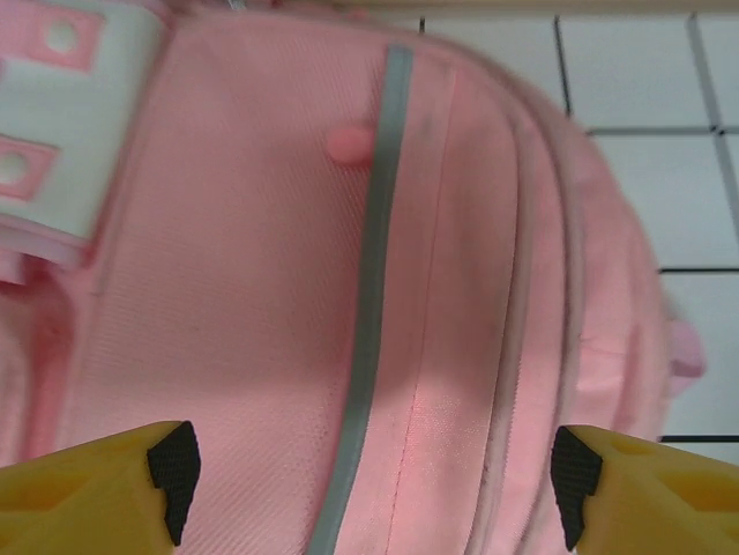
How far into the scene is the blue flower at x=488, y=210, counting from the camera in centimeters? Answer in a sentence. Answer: I can't answer that: there isn't a blue flower in the photo.
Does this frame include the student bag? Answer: Yep
